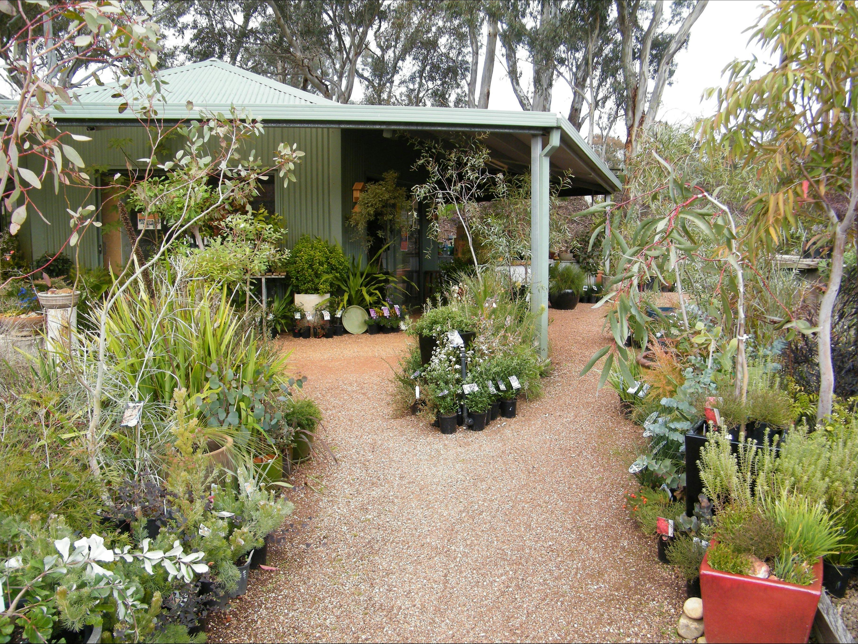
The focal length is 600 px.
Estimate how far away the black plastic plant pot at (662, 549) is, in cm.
252.3
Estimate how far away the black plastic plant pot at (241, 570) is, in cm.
232.0
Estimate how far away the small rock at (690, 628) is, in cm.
209.6
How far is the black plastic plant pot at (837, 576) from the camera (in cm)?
215.2
